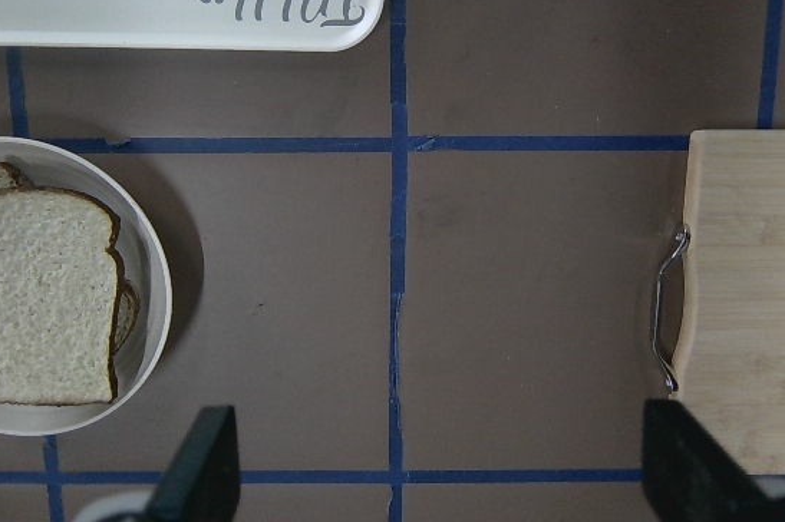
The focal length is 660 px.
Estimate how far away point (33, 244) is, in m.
0.404
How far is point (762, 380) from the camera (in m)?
0.443
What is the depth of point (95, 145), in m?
0.431
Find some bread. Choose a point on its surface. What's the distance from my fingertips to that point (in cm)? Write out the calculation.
Where the fingertips would meet: pixel (436, 422), depth: about 16.0 cm
Bread: pixel (30, 277), depth: about 40.4 cm
Forward = object depth - fingertip depth = 40.4 - 16.0 = 24.4 cm
Right of the fingertips: about -23.1 cm
Down from the fingertips: about 0.3 cm
Straight-line distance = sqrt(forward^2 + right^2 + down^2) = sqrt(24.4^2 + (-23.1)^2 + 0.3^2) = 33.6 cm
